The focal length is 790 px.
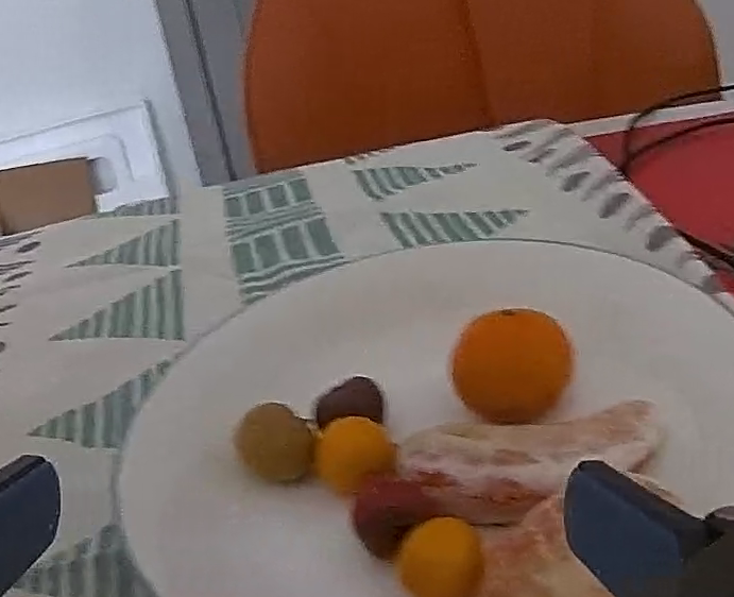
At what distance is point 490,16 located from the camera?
2.535 feet

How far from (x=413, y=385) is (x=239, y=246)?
18.1 cm

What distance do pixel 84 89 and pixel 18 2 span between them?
250 millimetres

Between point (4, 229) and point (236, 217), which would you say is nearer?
point (236, 217)

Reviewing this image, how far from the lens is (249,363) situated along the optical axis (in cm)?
29.3

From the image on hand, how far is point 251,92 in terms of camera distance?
695 millimetres

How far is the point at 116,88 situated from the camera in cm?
163.8

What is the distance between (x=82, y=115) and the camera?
64.96 inches

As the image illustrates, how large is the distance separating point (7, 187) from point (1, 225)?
0.091 meters

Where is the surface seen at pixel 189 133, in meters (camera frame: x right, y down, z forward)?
(-0.392, -0.367, 1.706)

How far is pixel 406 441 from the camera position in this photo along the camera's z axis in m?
0.256

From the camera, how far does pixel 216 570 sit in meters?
0.214

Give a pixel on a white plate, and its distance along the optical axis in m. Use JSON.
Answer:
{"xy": [688, 306], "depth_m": 0.261}

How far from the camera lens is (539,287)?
0.989 ft

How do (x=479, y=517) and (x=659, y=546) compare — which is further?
(x=479, y=517)

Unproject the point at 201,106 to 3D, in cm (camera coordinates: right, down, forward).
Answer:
(-36.1, -42.1, 168.2)

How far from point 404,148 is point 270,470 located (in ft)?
1.075

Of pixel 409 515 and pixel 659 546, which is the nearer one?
pixel 659 546
